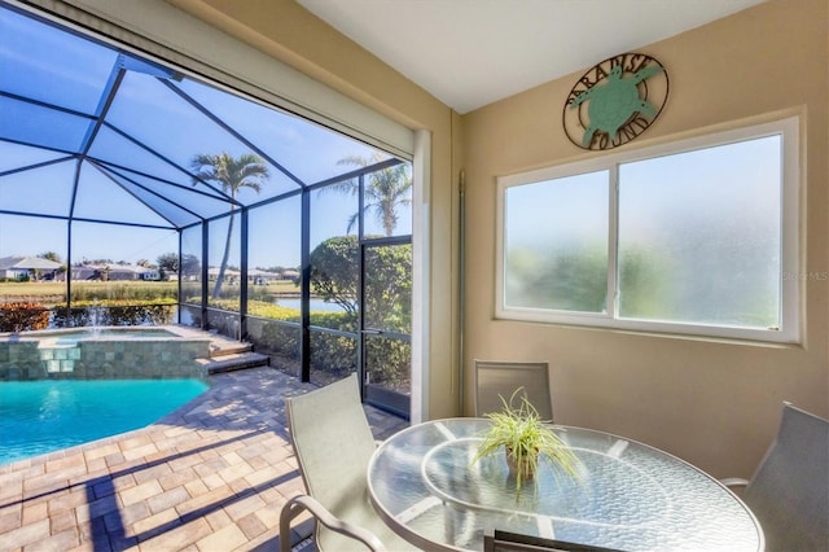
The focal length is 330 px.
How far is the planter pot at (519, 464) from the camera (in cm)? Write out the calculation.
Edge pixels: (506, 448), (532, 479)
Actual size ≈ 16.1 cm
Size in the image = √((532 - 506)² + (479 - 448)²) = 40 px
Distance = focal length · actual size / size in the image = 330 · 16.1 / 40 = 132.8 cm
